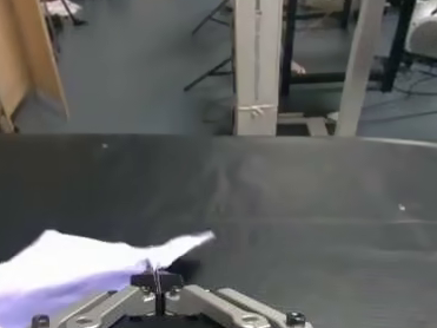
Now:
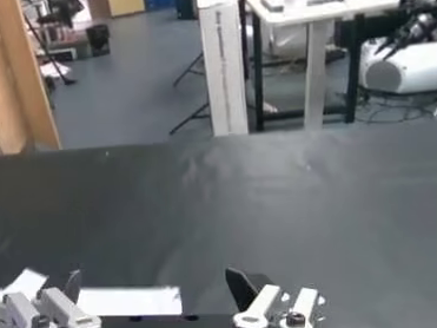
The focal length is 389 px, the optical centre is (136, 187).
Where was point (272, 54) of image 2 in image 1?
[304, 5]
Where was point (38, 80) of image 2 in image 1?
[40, 20]
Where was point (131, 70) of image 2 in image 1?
[146, 13]
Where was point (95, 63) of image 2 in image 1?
[109, 2]
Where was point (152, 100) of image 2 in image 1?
[167, 50]
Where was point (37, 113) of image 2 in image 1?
[39, 59]
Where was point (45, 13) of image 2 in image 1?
out of view
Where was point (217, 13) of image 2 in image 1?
out of view
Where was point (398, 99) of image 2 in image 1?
out of view
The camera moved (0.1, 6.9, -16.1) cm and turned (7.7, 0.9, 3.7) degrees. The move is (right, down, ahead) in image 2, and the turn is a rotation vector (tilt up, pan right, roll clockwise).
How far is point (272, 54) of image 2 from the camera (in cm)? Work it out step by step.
Match in image 1: (304, 5)
Lens distortion: small
Corrected for the turn = (304, 5) rotated by (-7.7, -0.9, -3.7) degrees = (279, 57)
Parallax in x = 279 - 272 = 7 px, too small to triangulate
Depth by eye ≈ 335.4 cm
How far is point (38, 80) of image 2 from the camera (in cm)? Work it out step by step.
Match in image 1: (40, 20)
Lens distortion: small
Corrected for the turn = (40, 20) rotated by (-7.7, -0.9, -3.7) degrees = (29, 85)
Parallax in x = 29 - 38 = -9 px, too small to triangulate
Depth by eye ≈ 217.0 cm
